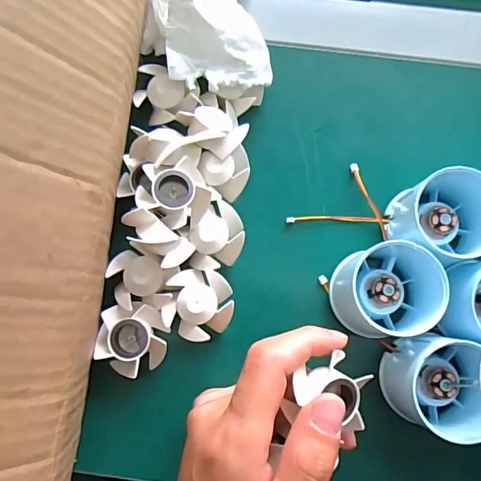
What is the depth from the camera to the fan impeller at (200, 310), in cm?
27.6
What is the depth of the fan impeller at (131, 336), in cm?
27.3
